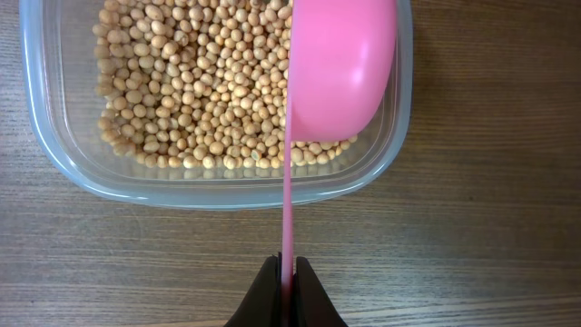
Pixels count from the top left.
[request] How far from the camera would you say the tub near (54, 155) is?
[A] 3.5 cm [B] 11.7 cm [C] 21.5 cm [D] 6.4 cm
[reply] B
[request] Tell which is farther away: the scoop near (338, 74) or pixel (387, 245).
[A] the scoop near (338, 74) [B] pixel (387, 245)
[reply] B
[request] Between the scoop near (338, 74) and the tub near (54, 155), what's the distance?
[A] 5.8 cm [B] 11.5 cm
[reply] B
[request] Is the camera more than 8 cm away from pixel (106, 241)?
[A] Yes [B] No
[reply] A
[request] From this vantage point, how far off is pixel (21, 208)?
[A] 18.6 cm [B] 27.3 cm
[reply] A
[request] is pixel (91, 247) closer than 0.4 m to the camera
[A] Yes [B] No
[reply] A
